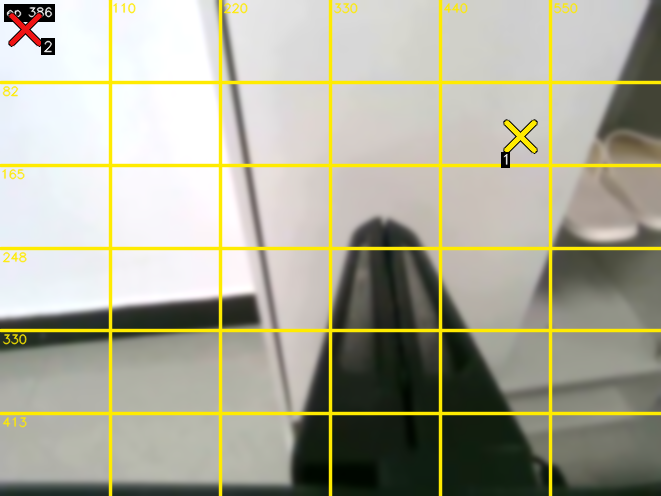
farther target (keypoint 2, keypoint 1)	keypoint 2
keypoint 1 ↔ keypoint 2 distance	529 mm
